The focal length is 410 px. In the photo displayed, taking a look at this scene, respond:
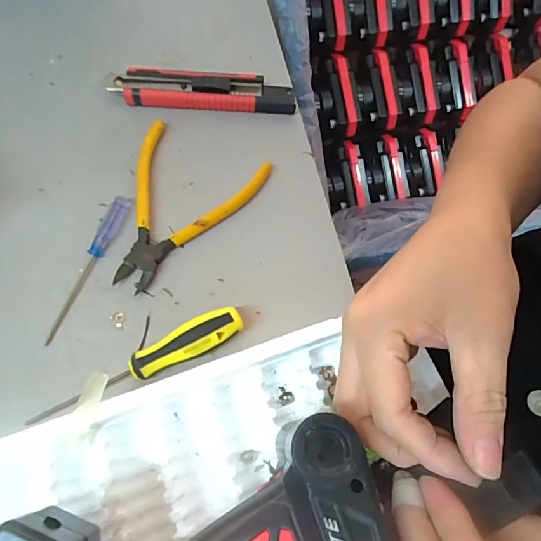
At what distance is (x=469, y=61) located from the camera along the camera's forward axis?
29.47 inches

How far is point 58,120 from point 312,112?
0.907ft

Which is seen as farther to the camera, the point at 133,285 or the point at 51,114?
the point at 51,114

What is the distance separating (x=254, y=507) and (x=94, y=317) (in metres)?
0.184

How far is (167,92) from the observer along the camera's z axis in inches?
14.05

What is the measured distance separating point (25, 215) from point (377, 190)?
615 millimetres

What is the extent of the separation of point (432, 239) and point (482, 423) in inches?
3.21

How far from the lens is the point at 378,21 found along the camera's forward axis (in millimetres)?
710

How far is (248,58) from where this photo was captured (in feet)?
1.314

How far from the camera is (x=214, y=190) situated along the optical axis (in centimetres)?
34.6

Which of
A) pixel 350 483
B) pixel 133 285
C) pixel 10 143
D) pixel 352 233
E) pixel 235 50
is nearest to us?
pixel 350 483

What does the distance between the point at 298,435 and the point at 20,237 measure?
0.274 m

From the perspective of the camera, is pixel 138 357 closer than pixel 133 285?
Yes

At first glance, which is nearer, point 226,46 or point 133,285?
point 133,285

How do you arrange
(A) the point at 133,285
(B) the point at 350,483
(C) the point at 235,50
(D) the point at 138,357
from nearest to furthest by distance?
(B) the point at 350,483, (D) the point at 138,357, (A) the point at 133,285, (C) the point at 235,50

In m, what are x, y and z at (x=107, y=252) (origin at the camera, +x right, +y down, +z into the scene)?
(-0.126, -0.014, 0.315)

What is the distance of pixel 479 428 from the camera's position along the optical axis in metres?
0.165

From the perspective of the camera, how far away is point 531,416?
0.931ft

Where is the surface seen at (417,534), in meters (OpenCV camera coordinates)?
(0.062, 0.111, 0.171)

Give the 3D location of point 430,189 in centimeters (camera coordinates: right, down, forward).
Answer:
(31.0, -15.7, 79.1)

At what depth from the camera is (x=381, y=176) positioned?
2.560ft

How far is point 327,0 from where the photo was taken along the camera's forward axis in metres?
0.683
